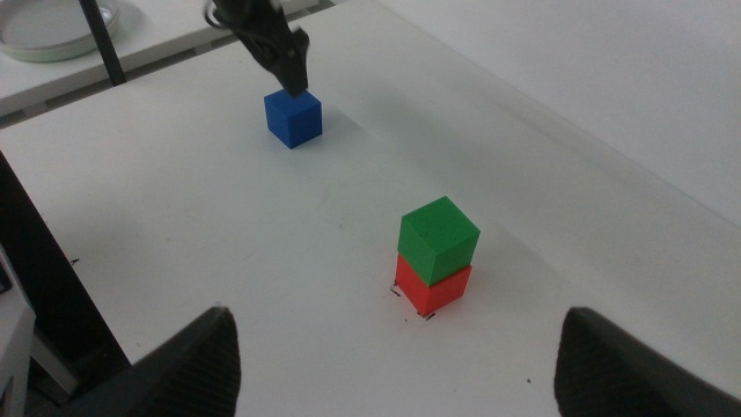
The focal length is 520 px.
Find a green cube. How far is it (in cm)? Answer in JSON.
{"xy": [438, 235], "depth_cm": 44.2}
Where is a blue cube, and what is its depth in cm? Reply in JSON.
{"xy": [294, 111], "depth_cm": 61.5}
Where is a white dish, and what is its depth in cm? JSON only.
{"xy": [44, 30], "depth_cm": 77.2}
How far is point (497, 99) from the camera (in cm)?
75.7
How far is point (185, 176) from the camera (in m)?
0.611
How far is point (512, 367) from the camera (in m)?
0.479
